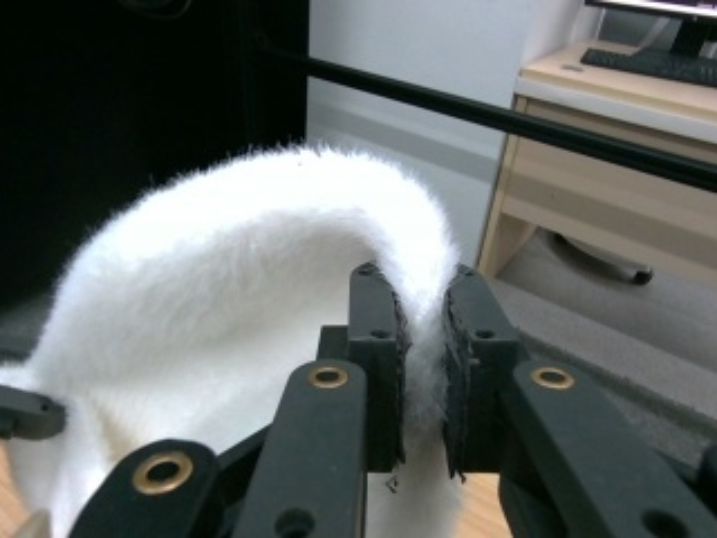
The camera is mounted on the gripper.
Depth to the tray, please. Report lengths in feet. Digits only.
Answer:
Tray not found.
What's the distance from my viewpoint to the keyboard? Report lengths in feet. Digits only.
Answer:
4.1
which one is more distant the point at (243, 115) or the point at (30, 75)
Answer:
point at (243, 115)
